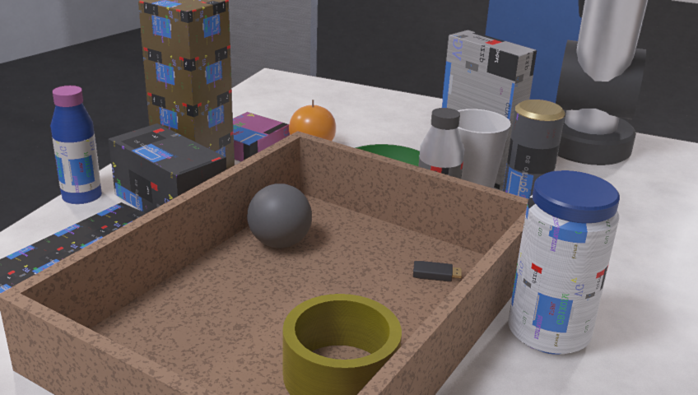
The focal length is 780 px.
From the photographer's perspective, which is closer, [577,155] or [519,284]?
[519,284]

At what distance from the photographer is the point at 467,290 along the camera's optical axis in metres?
0.631

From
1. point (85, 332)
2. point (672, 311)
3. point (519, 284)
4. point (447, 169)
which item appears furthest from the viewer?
point (447, 169)

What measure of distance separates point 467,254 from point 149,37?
16.89 inches

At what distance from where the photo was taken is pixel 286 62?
2.341m

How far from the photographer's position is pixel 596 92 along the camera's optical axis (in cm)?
99.5

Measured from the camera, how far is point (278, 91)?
1226 mm

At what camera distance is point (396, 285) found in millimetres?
761

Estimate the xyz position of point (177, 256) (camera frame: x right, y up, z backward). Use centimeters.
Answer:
(-16.8, -5.7, -76.0)

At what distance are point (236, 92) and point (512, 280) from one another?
0.629m

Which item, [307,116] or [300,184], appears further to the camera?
[307,116]

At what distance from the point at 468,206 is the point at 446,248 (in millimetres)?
53

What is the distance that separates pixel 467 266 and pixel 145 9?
452mm

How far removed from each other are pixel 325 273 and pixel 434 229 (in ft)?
0.453

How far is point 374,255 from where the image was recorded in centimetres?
80.7

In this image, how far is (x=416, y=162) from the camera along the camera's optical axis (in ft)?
3.197

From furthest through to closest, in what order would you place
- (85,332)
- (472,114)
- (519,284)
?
(472,114) > (519,284) > (85,332)

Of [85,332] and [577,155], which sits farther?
[577,155]

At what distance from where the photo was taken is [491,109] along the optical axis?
92.5 centimetres

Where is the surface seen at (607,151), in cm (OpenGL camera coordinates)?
(33.8, 6.1, -101.6)

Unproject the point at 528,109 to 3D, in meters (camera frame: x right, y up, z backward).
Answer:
(0.192, 0.094, -0.831)

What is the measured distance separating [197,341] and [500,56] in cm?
47.2

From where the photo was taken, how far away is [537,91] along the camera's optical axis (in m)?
2.672
